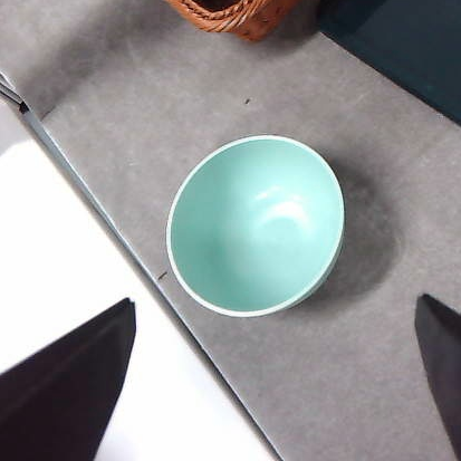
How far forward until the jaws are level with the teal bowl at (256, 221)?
23.7 centimetres.
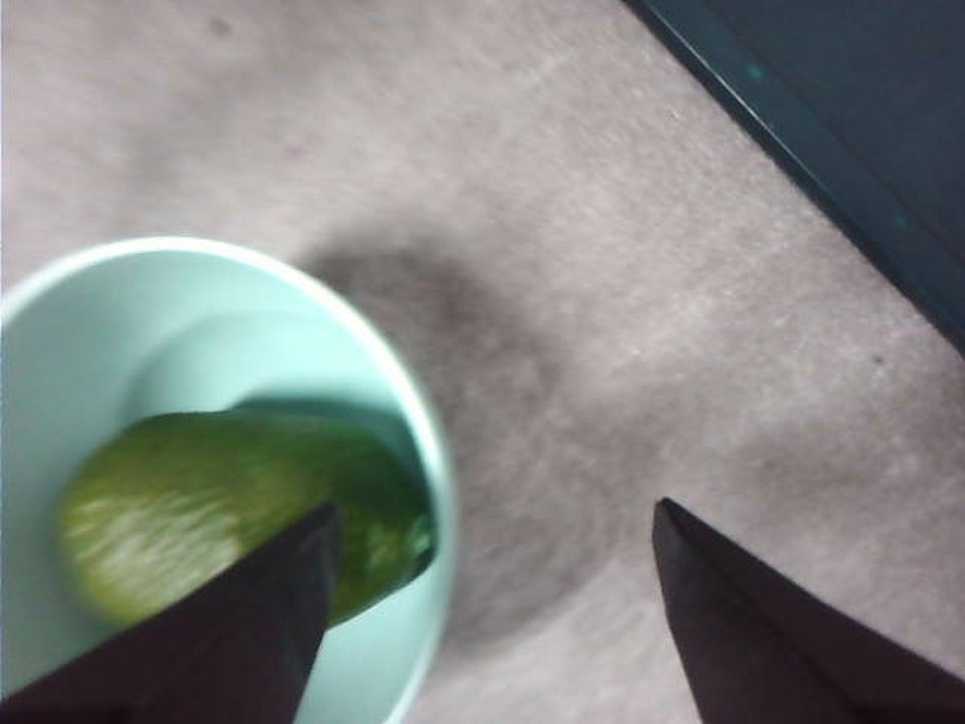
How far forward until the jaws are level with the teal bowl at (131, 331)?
5.2 centimetres.
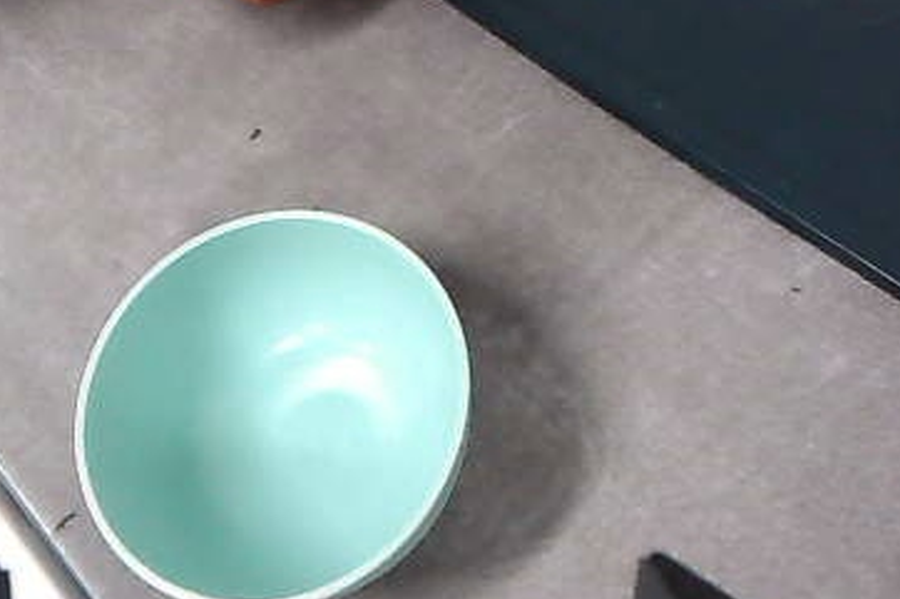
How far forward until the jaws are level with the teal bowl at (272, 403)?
23.6 centimetres.
